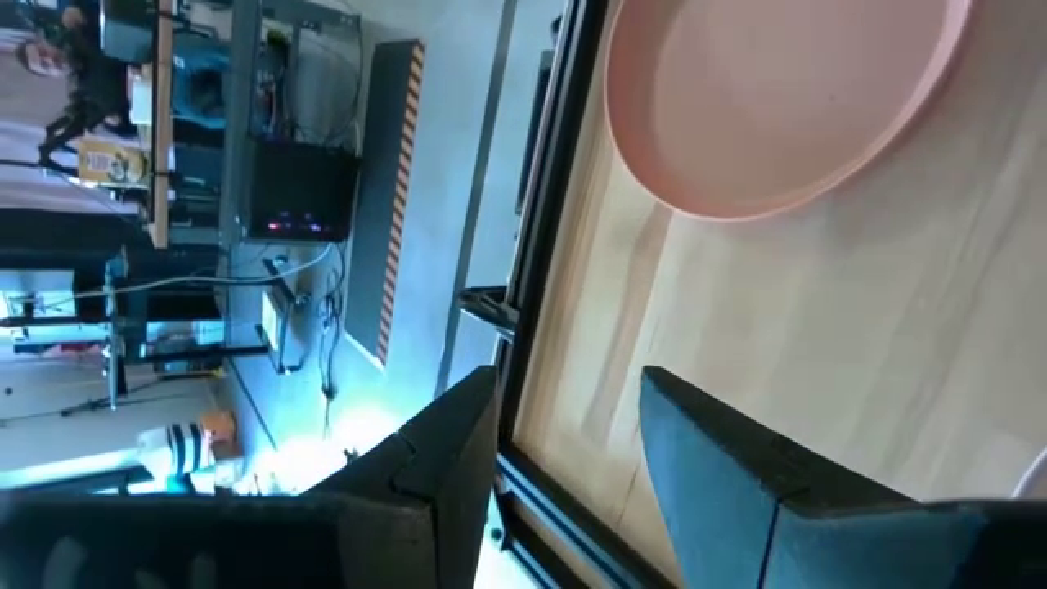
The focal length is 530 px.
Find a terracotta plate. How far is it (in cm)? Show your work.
Pixel: (769, 90)
Endpoints: (607, 110), (918, 110)
Size in pixels = 918 − 607 = 311 px
Real size ≈ 17.0 cm
Depth = focal length × real size / size in pixels = 530 × 17.0 / 311 = 29.0 cm
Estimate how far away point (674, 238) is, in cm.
33.1
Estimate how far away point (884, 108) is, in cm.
24.2
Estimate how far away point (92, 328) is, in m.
2.905
